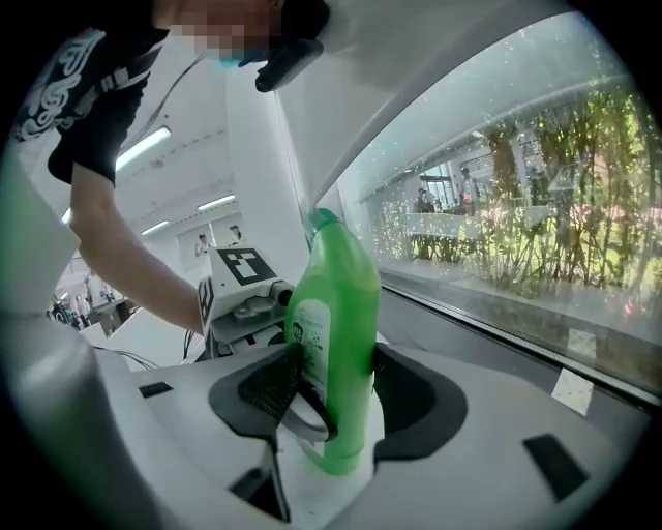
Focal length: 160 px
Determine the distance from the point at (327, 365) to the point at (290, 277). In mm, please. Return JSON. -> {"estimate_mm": 550}
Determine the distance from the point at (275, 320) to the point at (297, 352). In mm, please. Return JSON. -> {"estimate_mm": 56}
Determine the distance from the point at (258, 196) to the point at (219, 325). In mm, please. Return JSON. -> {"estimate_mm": 551}
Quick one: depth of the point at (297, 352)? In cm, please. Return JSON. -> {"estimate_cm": 9.7}
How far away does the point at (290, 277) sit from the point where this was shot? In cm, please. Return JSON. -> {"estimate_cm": 61.2}
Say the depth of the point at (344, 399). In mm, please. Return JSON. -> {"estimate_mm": 77}
